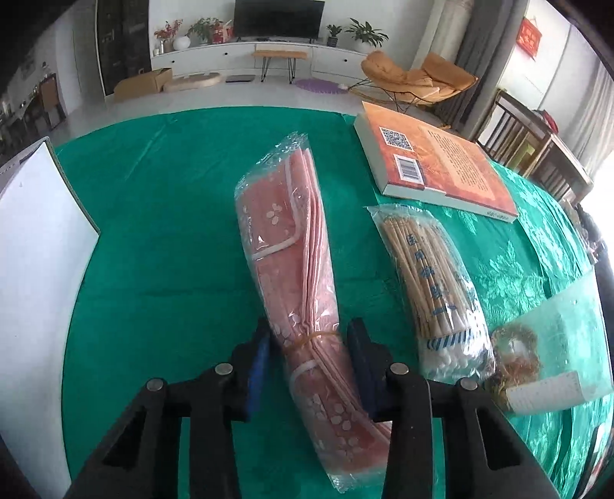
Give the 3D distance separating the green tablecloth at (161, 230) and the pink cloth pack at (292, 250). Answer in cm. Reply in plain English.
Approximately 10 centimeters.
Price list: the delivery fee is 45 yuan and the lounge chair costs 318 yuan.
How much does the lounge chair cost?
The lounge chair costs 318 yuan.
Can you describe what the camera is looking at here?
A black two-fingered gripper is reaching over a table covered in green cloth, with a wrapped pink item between its fingers. A thick book and other items in clear plastic lie nearby. Behind the table is a living room with a television, potted plants and a tan lounge chair.
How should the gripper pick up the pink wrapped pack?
Close the fingers gently on both sides of its middle and lift slowly, since it looks soft and its plastic wrap may slip.
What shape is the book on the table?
It is a thick rectangular block with flat sides.
